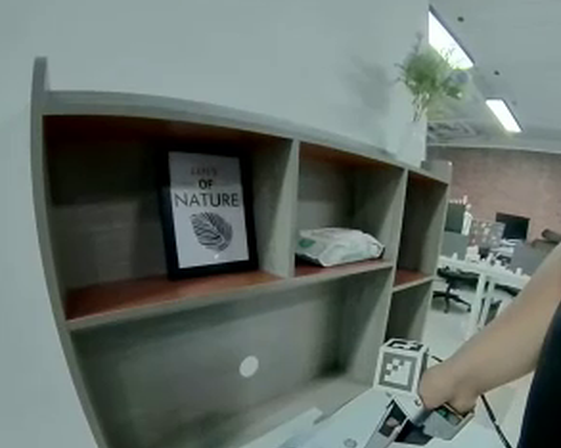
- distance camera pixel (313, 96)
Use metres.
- About 0.608 metres.
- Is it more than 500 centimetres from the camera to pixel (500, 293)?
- No.
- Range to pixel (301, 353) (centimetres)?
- About 66.1 centimetres.
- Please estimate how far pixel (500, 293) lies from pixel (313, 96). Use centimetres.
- About 395.8 centimetres.
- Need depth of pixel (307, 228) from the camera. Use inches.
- About 25.1 inches.
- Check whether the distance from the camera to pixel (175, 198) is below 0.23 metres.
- No.
